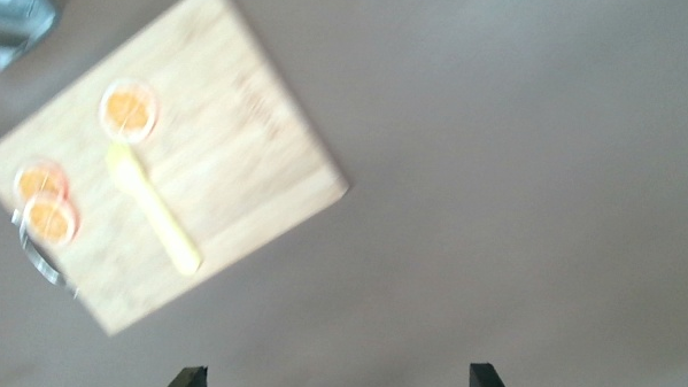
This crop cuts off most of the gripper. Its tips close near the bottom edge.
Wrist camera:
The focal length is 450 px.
The cutting board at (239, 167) sideways from the fingers: how far?
11.6 cm to the left.
What's the approach distance from the fingertips to the cutting board?
29.5 cm.
In the gripper's own coordinates, how far up or down is the cutting board from its approach axis?
6.9 cm up.
